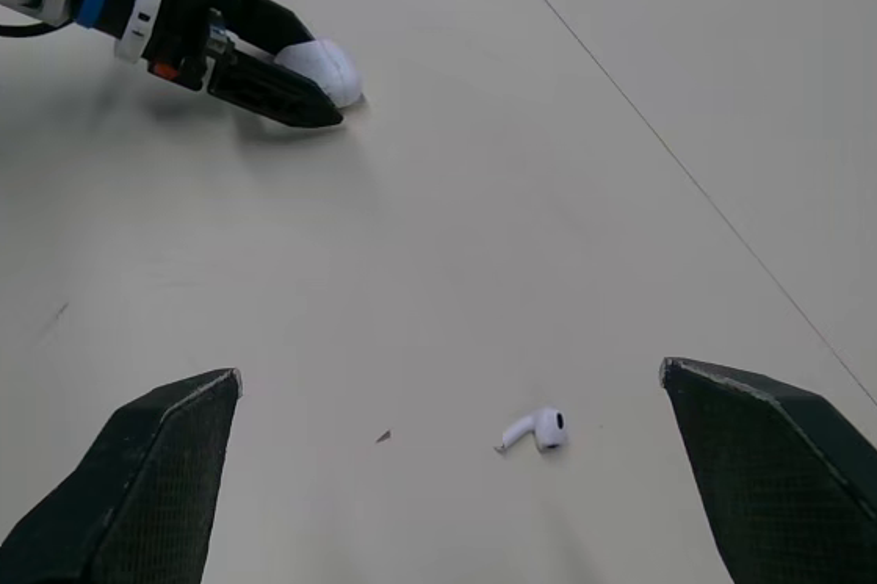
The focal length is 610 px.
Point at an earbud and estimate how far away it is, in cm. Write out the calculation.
Location: (547, 421)
Endpoints: (508, 429), (566, 429)
Size in pixels = 566 − 508 = 58 px
Physical size ≈ 2.3 cm
Distance from the camera = focal length × physical size ÷ size in pixels = 610 × 2.3 ÷ 58 = 24.2 cm
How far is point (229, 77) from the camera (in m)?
0.306
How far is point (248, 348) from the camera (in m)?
0.262
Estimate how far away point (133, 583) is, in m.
0.064
